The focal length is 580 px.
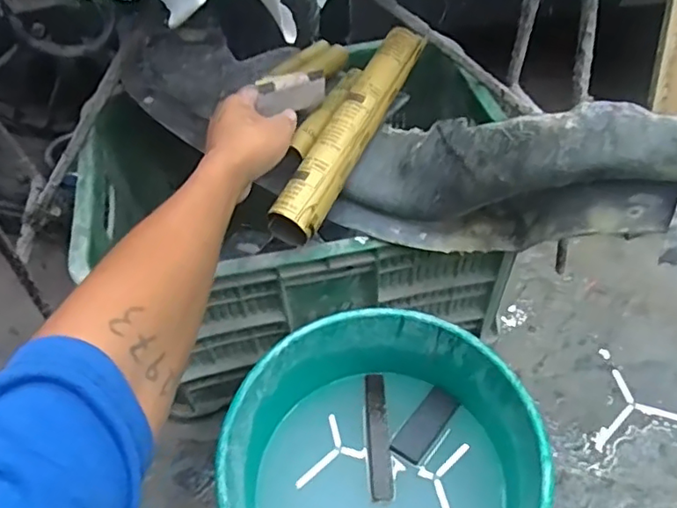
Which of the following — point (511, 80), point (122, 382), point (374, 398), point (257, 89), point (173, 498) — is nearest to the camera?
point (122, 382)

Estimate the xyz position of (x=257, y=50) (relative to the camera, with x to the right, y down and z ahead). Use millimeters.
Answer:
(-108, -269, 764)

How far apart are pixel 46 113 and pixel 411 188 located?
2.113 feet

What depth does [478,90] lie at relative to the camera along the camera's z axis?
69.7cm

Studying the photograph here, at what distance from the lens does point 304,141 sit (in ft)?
1.91

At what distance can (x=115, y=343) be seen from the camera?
28.5cm

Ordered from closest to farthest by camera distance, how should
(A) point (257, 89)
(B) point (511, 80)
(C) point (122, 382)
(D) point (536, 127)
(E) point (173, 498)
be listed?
(C) point (122, 382) → (D) point (536, 127) → (A) point (257, 89) → (E) point (173, 498) → (B) point (511, 80)

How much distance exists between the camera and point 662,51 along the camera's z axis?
0.74m

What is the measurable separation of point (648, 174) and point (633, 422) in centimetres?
43.6

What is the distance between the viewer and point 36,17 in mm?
824

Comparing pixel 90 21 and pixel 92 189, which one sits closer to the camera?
pixel 92 189

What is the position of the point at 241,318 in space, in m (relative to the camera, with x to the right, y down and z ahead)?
(-0.108, 0.072, 0.642)

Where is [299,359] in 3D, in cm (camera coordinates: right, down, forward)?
(-3.8, 10.3, 56.5)

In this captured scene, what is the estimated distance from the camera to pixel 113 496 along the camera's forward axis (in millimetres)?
239

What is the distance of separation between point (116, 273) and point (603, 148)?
1.131 feet

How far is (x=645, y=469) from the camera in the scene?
2.266 ft

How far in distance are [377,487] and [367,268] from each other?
0.717 ft

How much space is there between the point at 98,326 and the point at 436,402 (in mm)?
410

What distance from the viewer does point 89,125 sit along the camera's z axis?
659 mm

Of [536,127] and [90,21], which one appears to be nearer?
[536,127]

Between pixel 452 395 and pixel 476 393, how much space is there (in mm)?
42

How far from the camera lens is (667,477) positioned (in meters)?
0.69

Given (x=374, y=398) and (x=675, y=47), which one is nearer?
(x=374, y=398)
